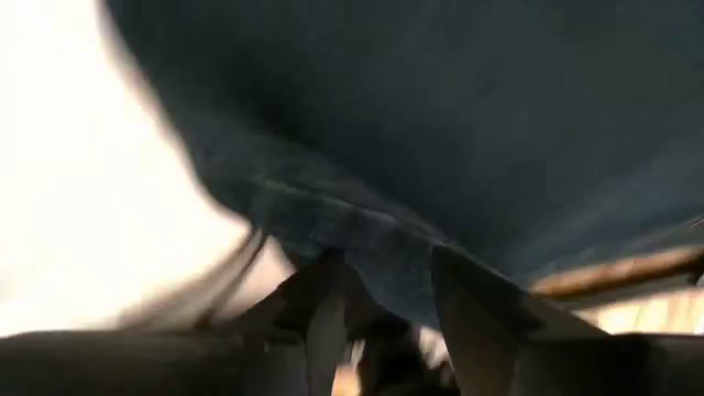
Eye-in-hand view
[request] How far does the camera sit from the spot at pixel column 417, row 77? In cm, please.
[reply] 20.4 centimeters
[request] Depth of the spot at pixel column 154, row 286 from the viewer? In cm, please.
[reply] 27.2 centimeters
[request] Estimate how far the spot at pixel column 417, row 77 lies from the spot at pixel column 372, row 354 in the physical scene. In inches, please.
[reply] 6.7 inches
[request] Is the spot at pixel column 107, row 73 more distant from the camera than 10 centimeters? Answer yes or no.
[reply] yes
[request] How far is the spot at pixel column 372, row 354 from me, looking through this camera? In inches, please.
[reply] 8.8 inches
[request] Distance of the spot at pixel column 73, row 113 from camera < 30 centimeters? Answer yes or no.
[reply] yes
